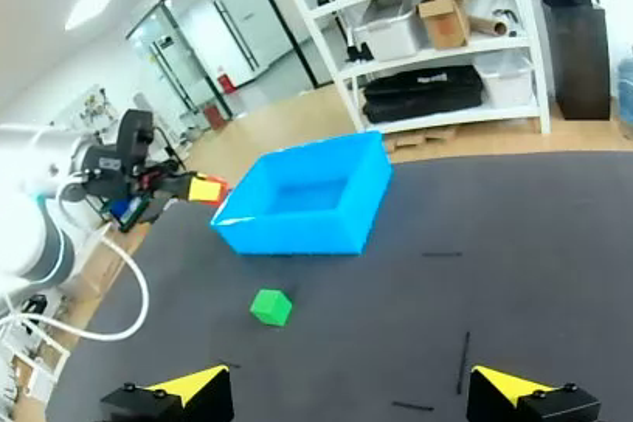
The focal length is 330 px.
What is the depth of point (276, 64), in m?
3.491
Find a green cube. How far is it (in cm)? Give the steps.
Position in the image: (272, 304)
Endpoints: (251, 300), (291, 313)
Apparent span = √((291 − 251)² + (313 − 300)²) = 42 px
True span ≈ 4.9 cm
Distance = focal length × true span ÷ apparent span = 330 × 4.9 ÷ 42 = 38.5 cm
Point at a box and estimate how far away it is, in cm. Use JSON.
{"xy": [307, 196], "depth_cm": 51.9}
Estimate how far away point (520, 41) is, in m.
1.197
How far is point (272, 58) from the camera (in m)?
3.418
